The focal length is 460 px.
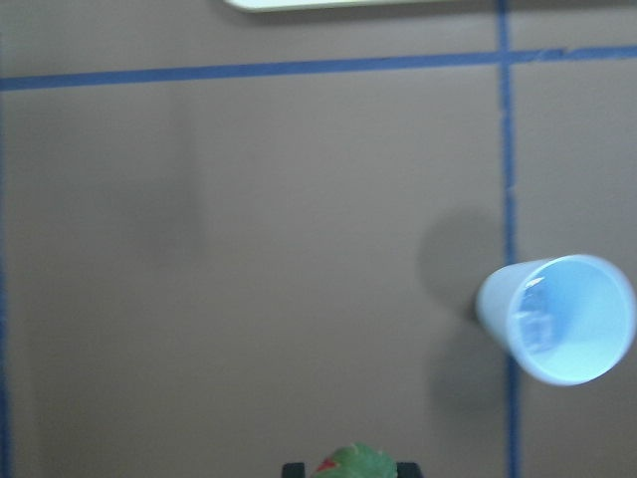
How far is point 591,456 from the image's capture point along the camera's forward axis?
14.46 inches

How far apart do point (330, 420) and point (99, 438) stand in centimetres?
18.0

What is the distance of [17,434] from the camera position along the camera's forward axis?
356 mm

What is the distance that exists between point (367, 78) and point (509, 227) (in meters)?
0.162

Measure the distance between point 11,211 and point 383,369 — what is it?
12.32 inches

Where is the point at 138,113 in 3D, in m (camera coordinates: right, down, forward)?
(-0.139, -0.099, 0.357)

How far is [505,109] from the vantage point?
364 mm

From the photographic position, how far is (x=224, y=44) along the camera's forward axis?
1.176 ft

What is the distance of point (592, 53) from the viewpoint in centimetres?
36.5

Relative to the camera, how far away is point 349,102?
36.1 centimetres

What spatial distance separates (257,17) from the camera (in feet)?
1.178

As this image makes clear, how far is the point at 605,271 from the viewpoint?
1.085 ft

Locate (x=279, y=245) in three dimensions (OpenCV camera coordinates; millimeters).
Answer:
(-31, 3, 361)

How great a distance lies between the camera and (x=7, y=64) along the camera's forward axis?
35.4cm

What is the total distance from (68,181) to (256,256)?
0.155 metres

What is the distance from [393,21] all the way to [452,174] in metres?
0.128

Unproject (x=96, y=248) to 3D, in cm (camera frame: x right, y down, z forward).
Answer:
(-17.2, 0.5, 35.6)

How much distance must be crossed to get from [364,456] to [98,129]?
1.025 feet
